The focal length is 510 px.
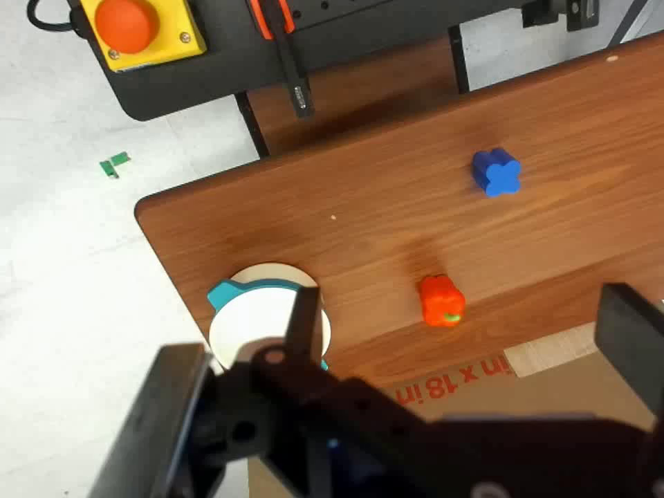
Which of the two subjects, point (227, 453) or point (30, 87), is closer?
point (227, 453)

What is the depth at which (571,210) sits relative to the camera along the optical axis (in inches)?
22.74

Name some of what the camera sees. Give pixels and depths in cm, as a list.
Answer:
- cream lidded pot (252,315): 53.4 cm

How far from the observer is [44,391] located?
1534 mm

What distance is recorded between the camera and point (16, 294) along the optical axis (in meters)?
1.366

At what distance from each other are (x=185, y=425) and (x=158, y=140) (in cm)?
121.4

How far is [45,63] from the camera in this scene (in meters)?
1.112

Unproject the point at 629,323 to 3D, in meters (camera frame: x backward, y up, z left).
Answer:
(-0.136, -0.021, -0.084)

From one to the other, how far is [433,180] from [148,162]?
2.922 ft

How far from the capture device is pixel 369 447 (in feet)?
0.268

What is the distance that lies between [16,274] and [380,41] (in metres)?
1.228

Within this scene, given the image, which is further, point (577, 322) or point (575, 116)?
point (577, 322)

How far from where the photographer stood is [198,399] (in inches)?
4.12

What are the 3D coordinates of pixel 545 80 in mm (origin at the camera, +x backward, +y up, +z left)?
(-497, 170, -215)

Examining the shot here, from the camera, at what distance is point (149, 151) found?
1.224 metres

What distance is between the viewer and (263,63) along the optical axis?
0.472 meters

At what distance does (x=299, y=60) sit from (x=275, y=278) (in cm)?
21.6

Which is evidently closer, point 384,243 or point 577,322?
point 384,243
